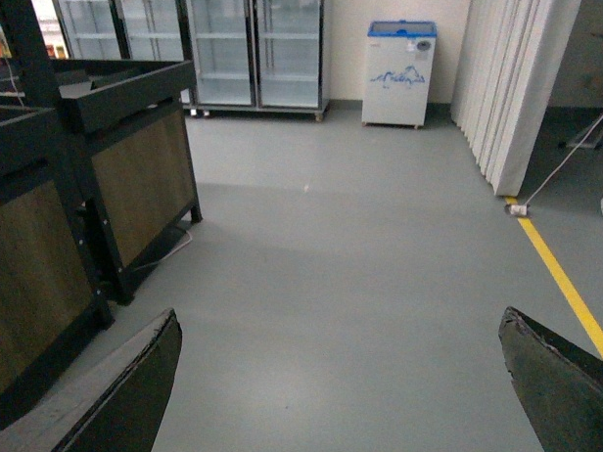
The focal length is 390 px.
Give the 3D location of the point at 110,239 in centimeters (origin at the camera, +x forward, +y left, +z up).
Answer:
(122.3, 60.5, -4.2)

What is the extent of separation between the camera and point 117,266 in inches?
50.04

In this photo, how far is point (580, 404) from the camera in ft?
0.24

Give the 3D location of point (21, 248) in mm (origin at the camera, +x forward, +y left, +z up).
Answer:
(947, 691, -54)

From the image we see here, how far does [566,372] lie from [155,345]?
0.09 metres

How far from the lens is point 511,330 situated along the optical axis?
0.09 meters

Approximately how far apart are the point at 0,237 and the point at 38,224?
10.5 cm

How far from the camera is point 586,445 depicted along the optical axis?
2.87 inches

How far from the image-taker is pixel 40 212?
1.00 meters

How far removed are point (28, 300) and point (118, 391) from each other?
1.13m

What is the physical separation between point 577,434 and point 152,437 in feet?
0.29

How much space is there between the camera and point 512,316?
9.4cm

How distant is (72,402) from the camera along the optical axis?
0.07m

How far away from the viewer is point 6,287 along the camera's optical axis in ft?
3.00

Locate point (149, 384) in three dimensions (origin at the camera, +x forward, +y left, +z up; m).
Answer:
(0.082, 0.032, -0.034)

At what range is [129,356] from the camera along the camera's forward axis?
78mm
